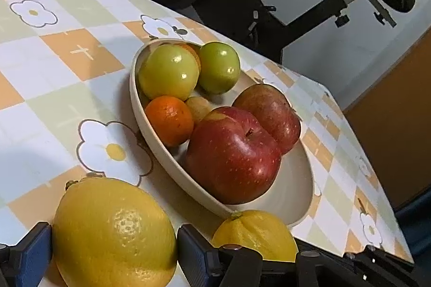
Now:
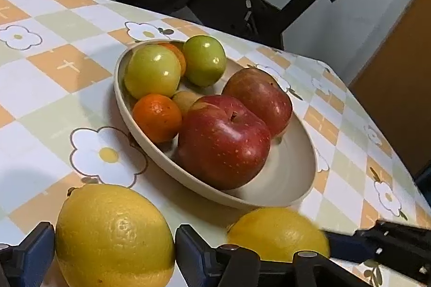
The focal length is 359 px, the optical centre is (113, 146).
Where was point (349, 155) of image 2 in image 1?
[340, 183]
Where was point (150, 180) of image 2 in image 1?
[154, 184]
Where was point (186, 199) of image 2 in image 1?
[188, 208]
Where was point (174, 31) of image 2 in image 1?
[187, 32]
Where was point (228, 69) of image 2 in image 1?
[241, 81]
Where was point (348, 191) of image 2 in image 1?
[336, 219]
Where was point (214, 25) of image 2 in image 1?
[216, 29]
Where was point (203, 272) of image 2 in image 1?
on the gripper
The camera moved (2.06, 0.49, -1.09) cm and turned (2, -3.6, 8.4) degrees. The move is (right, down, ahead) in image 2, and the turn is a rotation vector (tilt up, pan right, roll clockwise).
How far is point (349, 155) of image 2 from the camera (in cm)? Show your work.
In image 1: (340, 183)
Lens distortion: too large to triangulate
Estimated depth ~ 37.6 cm
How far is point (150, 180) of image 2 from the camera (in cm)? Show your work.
In image 1: (154, 184)
Lens distortion: small
Corrected for the turn = (154, 184) rotated by (-2, 3.6, -8.4) degrees = (183, 189)
Shift in x = 183 - 150 = 33 px
Pixels from centre = 183 - 113 = 70 px
Depth = (focal length * move right - pixels from centre * move ahead) / shift = (359 * 2.06 - 70 * (-1.09)) / 33 = (739.54 - (-76.3)) / 33 = 815.84 / 33 = 24.7 cm
